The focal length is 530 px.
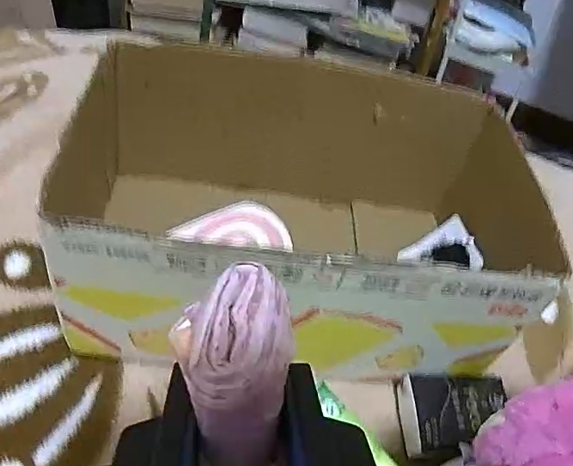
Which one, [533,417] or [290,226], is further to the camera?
[290,226]

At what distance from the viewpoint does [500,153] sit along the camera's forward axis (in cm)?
31.1

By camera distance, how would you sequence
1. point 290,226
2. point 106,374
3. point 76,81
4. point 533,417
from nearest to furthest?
point 533,417 → point 106,374 → point 290,226 → point 76,81

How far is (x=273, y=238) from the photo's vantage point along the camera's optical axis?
28.0 cm

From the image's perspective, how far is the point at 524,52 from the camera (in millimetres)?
1008

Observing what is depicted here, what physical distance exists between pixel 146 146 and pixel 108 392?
6.39 inches

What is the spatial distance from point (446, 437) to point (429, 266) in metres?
0.107

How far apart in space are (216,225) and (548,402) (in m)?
0.183

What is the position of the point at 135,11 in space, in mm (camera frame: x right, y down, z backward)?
(-324, -488, -1058)

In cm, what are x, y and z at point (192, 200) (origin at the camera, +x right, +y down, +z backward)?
(-6.4, -2.2, -35.5)

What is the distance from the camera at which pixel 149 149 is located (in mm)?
341

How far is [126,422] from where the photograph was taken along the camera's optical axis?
0.254 metres

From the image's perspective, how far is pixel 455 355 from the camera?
0.275 m

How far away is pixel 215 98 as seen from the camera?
31.5 cm

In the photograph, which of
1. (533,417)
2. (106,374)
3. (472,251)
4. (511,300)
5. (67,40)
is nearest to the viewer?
(533,417)

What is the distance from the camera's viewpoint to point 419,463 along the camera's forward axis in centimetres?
26.1

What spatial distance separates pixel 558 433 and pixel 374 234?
233 mm

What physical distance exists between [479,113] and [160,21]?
92.1 centimetres

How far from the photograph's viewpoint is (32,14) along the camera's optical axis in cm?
98.1

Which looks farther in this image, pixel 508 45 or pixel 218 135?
pixel 508 45

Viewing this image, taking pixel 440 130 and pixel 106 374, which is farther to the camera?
pixel 440 130

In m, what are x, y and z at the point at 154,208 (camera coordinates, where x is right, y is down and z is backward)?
(-0.088, -0.016, -0.344)

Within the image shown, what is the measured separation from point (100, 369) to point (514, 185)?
0.260 metres
